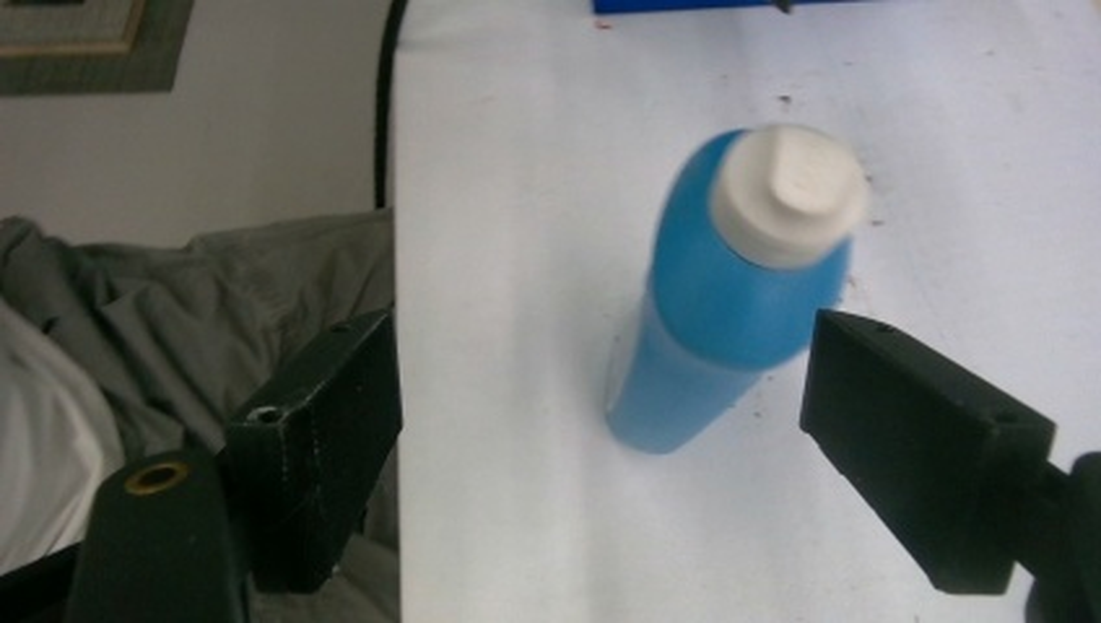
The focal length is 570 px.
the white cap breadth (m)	0.031
